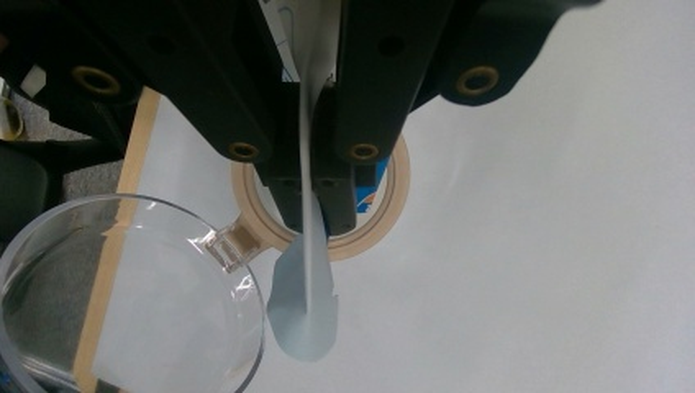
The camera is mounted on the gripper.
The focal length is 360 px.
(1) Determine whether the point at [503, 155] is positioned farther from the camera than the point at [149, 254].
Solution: nope
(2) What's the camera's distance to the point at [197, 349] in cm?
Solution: 28 cm
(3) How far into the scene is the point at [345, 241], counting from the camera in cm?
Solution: 16 cm
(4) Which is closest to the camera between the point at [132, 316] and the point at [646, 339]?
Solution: the point at [646, 339]
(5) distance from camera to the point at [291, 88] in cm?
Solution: 9 cm
